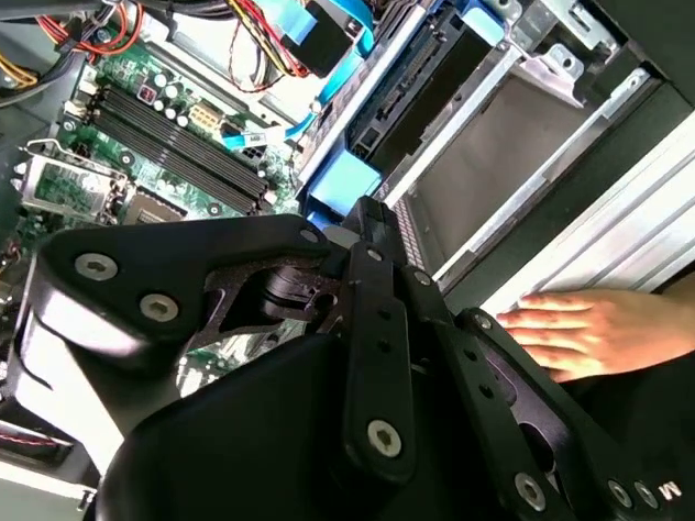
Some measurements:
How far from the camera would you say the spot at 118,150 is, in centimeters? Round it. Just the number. 33
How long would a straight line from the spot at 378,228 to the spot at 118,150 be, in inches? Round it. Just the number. 11
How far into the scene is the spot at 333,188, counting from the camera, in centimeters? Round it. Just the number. 20
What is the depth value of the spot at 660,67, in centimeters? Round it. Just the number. 16
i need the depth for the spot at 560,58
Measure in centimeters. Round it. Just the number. 17
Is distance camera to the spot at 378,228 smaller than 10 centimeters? no
